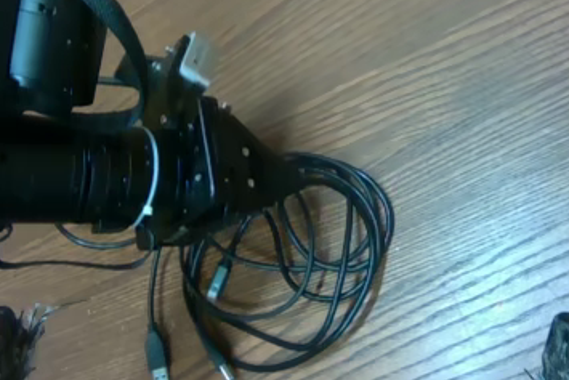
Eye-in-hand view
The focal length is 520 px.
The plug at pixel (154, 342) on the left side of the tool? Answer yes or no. Yes.
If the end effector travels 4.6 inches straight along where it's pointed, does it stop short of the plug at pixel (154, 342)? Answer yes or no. Yes.
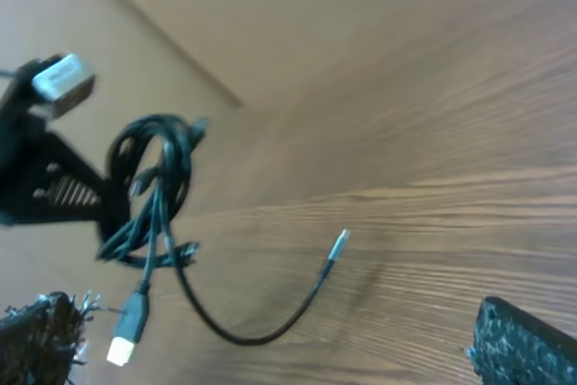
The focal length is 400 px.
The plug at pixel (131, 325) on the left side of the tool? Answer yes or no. Yes.
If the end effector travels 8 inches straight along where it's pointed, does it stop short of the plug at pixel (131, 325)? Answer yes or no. No.
